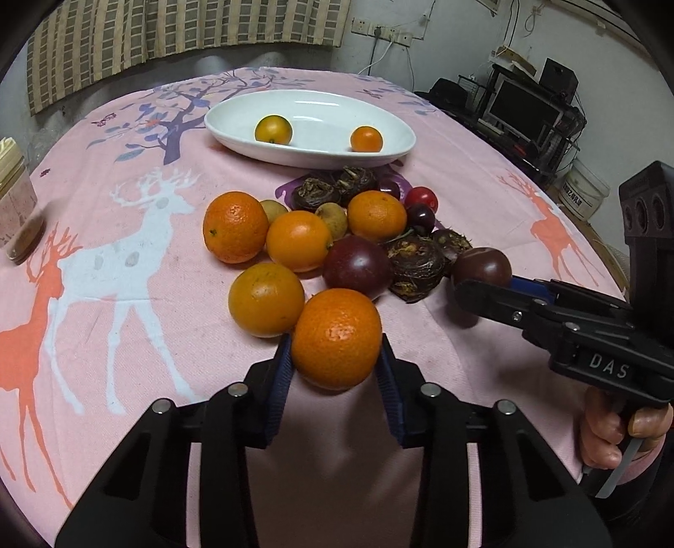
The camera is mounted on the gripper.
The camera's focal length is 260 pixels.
(1) I need to know which is nearer the camera, point (304, 124) or point (418, 421). Answer in JSON.
Solution: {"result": "point (418, 421)"}
(2) Where along the depth axis is point (191, 146), counting from the camera? (Unit: mm) Answer in JSON.
Solution: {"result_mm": 239}
(3) Work out how far point (232, 133) is from the camera's viewpoint. (Unit: mm) Answer in JSON.
Solution: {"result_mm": 257}
